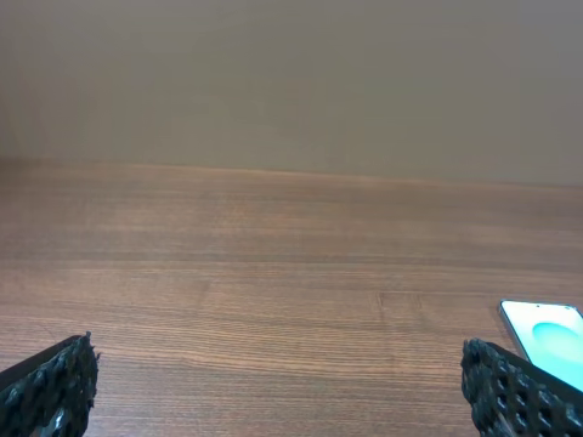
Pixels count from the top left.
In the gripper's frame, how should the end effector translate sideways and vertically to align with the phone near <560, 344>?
22.5 centimeters right and 16.1 centimeters down
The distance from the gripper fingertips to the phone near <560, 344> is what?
Around 32.6 centimeters
